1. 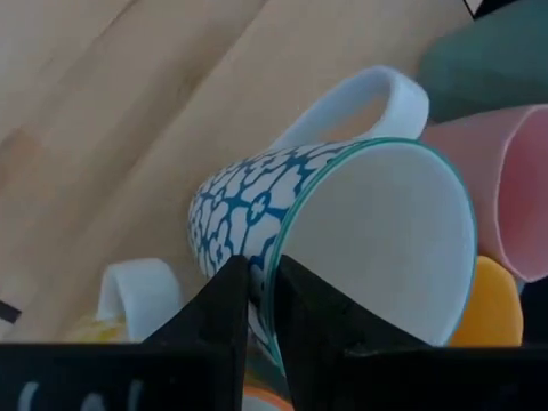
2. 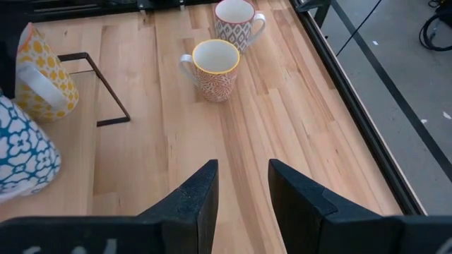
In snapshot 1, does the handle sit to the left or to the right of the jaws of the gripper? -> right
